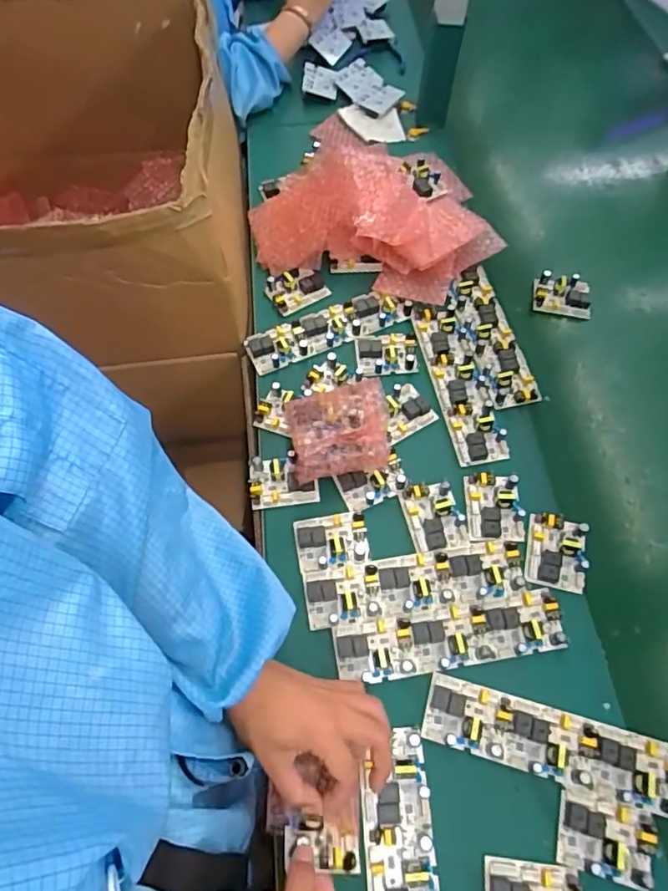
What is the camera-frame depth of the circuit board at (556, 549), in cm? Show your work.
Edge pixels: (556, 514), (556, 589)
Physical span parallel to the image plane ≈ 8.4 cm
Apparent span = 589 − 514 = 75 px
Focal length ≈ 560 px
Distance from the camera = focal length × physical span ÷ apparent span = 560 × 8.4 ÷ 75 = 62.7 cm
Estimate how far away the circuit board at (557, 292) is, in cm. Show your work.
Edge pixels: (531, 295), (590, 295)
Physical span parallel to the image plane ≈ 8.5 cm
Apparent span = 590 − 531 = 59 px
Distance from the camera = focal length × physical span ÷ apparent span = 560 × 8.5 ÷ 59 = 80.7 cm
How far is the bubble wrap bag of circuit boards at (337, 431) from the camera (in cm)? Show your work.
Edge pixels: (289, 435), (389, 416)
Physical span parallel to the image plane ≈ 11.8 cm
Apparent span = √((389 − 289)² + (435 − 416)²) = 102 px
Distance from the camera = focal length × physical span ÷ apparent span = 560 × 11.8 ÷ 102 = 64.8 cm
